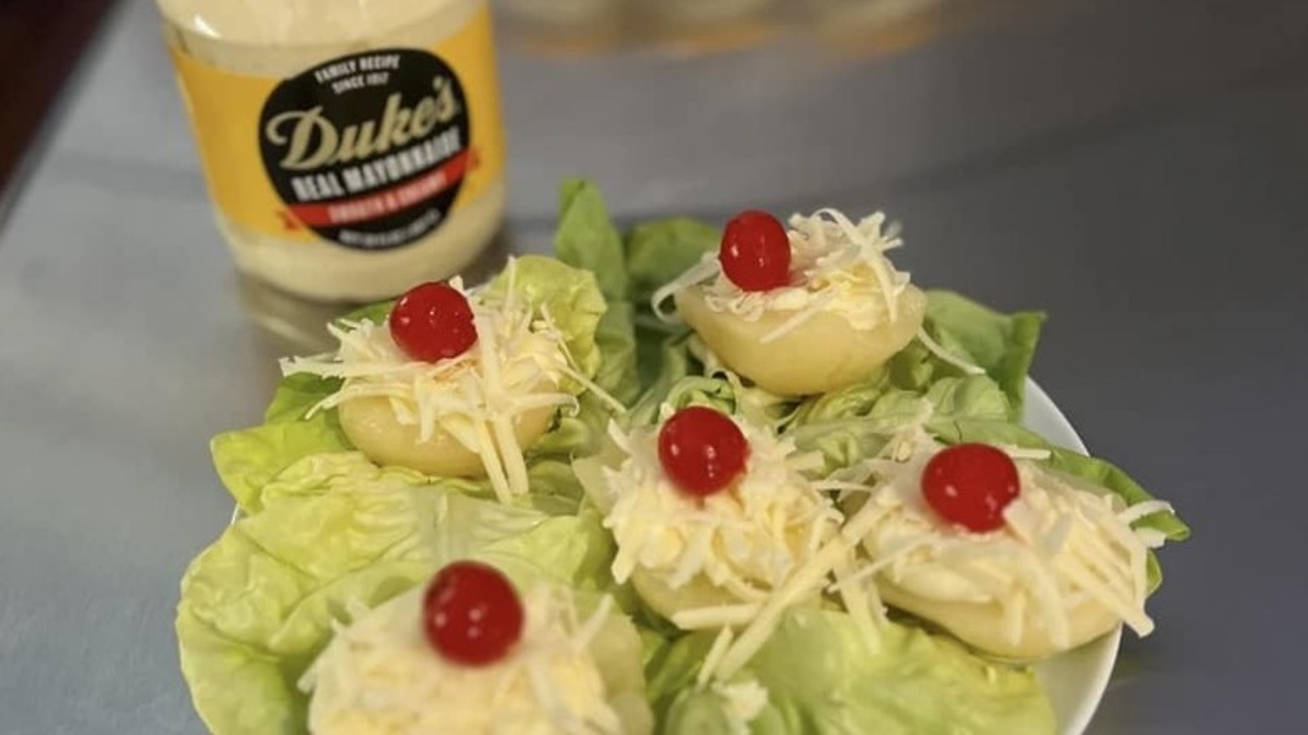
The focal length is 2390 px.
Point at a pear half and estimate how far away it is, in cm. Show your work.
Location: (800, 346)
Opposite edges: (686, 323), (904, 346)
Size in the image = sqrt((904 - 686)^2 + (346 - 323)^2) = 219 px
Physical size: about 5.4 cm
Depth = focal length * physical size / size in the image = 2390 * 5.4 / 219 = 58.9 cm
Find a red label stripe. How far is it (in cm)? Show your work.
Location: (384, 197)
Opposite edges: (297, 218), (467, 170)
Size in the image = sqrt((467 - 297)^2 + (218 - 170)^2) = 177 px
Physical size: about 5.0 cm
Depth = focal length * physical size / size in the image = 2390 * 5.0 / 177 = 67.5 cm
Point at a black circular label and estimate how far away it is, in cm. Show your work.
Location: (368, 146)
Opposite edges: (269, 177), (467, 116)
Size in the image = sqrt((467 - 269)^2 + (177 - 116)^2) = 207 px
Physical size: about 5.7 cm
Depth = focal length * physical size / size in the image = 2390 * 5.7 / 207 = 65.8 cm
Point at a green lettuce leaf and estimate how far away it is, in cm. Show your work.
Location: (611, 277)
Opposite edges: (576, 180), (629, 401)
Size in the image = sqrt((629 - 576)^2 + (401 - 180)^2) = 227 px
Physical size: about 6.3 cm
Depth = focal length * physical size / size in the image = 2390 * 6.3 / 227 = 66.3 cm
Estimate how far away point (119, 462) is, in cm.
66.9
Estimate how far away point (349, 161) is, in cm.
66.0
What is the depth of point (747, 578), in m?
0.535
